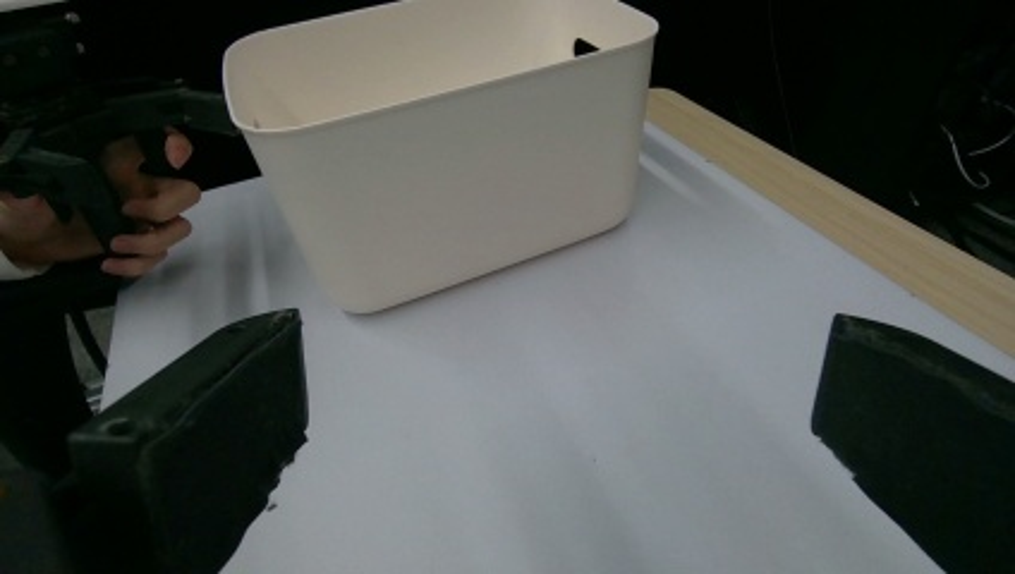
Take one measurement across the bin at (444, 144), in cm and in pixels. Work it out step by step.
Real span ≈ 23.4 cm
Edge pixels: (268, 182), (645, 99)
Span in the image = √((645 - 268)² + (182 - 99)²) = 386 px
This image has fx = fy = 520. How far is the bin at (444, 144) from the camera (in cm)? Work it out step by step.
Depth = focal length · real span / span in the image = 520 · 23.4 / 386 = 31.5 cm
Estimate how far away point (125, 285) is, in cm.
41.6
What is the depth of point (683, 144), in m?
0.518
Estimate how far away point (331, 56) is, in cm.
40.3
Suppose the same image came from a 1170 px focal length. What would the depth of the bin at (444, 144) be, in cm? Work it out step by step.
Depth = focal length · real span / span in the image = 1170 · 23.4 / 386 = 70.9 cm
